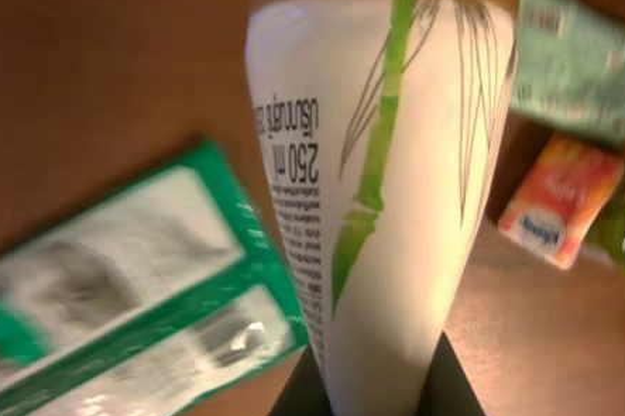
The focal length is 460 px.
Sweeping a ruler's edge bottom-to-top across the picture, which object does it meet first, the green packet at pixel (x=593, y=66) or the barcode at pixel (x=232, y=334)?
the barcode
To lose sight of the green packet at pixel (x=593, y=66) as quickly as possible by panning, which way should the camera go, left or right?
left
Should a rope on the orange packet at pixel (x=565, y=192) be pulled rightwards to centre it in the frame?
no
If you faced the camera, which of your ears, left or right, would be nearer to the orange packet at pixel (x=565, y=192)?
left
